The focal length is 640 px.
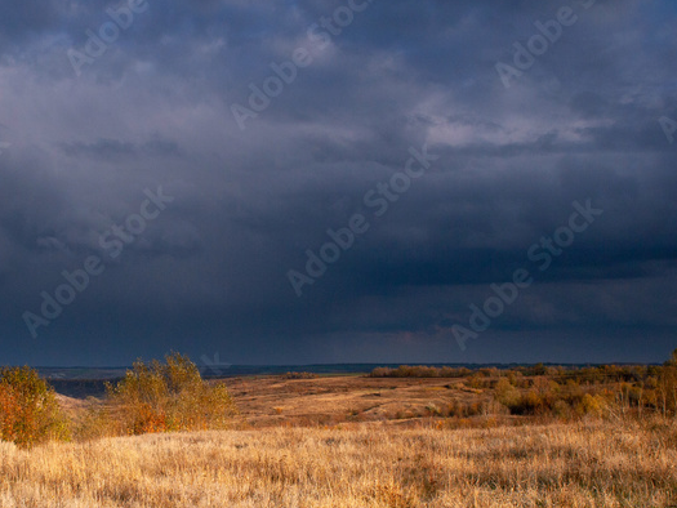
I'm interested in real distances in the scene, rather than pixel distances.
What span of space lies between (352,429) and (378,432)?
333 cm

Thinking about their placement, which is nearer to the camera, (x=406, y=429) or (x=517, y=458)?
(x=517, y=458)

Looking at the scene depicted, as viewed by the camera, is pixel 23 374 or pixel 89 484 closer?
pixel 89 484

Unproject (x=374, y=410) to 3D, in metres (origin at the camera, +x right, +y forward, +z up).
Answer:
(3.25, 71.17, -16.78)

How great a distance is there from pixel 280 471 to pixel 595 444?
754 centimetres

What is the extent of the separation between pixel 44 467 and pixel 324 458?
654 cm

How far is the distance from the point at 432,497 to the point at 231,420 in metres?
60.1

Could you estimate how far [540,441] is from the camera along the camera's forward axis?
1814 cm

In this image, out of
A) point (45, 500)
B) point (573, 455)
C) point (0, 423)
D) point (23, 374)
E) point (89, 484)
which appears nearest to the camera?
point (45, 500)

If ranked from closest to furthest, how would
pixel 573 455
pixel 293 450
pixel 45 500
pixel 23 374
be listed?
pixel 45 500, pixel 573 455, pixel 293 450, pixel 23 374

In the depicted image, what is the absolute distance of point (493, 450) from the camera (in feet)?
55.4

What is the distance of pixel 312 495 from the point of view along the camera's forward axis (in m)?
10.3

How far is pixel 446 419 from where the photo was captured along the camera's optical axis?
45470 millimetres

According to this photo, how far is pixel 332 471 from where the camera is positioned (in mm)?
13771

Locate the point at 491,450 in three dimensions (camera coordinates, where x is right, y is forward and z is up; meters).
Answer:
(3.57, 16.93, -4.82)

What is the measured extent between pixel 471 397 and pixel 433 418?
87.6 feet

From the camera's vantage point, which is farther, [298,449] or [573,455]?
[298,449]

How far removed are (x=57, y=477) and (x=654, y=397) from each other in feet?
116

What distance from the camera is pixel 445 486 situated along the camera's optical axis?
475 inches

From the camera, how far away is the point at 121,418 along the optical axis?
58106 mm

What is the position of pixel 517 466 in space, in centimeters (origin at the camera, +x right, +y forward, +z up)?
(340, 1386, -422)

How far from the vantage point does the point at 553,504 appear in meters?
9.70

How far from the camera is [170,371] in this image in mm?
65872
